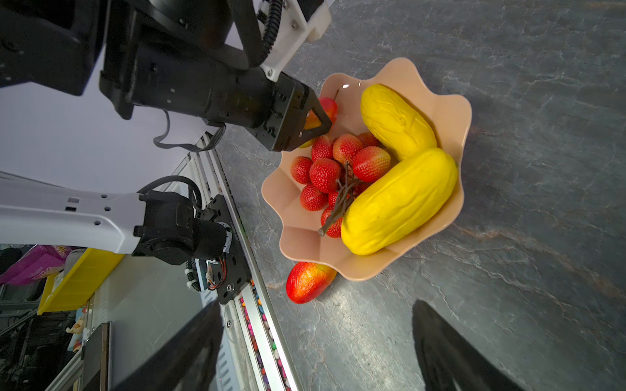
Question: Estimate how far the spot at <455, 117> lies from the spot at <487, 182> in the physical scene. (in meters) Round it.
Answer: roughly 0.08 meters

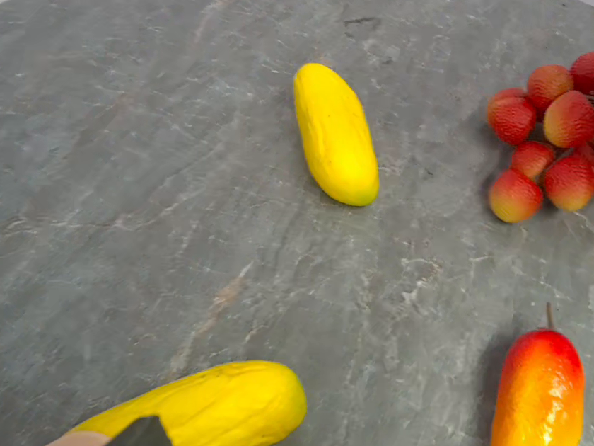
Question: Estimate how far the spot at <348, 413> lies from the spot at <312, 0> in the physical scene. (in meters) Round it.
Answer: roughly 0.42 meters

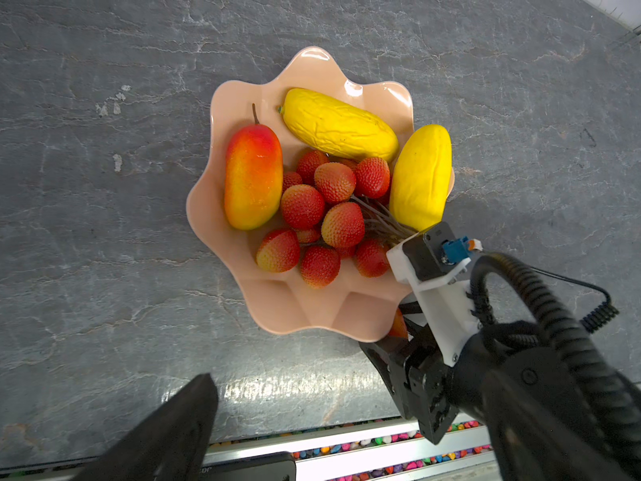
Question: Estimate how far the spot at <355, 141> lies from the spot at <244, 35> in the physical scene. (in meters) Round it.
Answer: roughly 0.18 meters

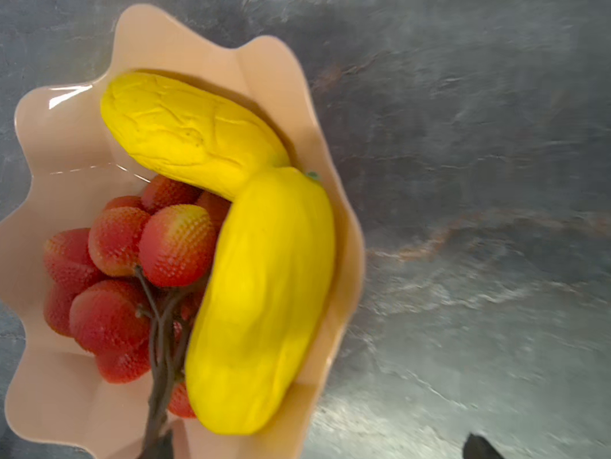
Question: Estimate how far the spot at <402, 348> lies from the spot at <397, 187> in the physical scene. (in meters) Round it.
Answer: roughly 0.08 meters

